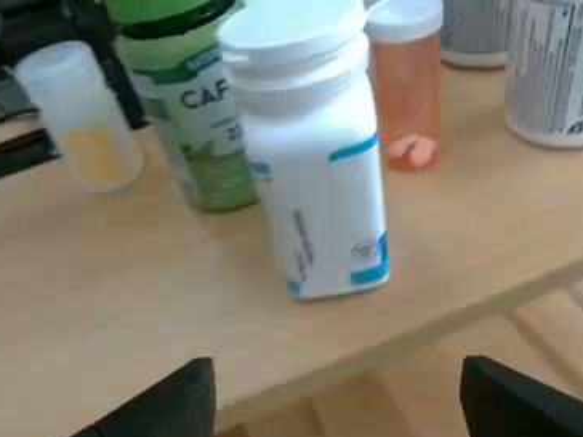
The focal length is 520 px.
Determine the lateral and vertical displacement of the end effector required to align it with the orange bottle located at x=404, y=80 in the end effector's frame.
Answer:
2.8 centimeters to the right, 6.0 centimeters up
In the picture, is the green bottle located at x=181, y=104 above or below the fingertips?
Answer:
Above
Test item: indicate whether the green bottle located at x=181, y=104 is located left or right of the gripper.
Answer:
Left
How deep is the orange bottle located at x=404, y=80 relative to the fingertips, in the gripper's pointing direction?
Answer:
~10.6 centimeters
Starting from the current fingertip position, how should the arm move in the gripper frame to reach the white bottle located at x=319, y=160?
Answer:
0.5 centimeters to the left, 3.9 centimeters up, 4.6 centimeters forward
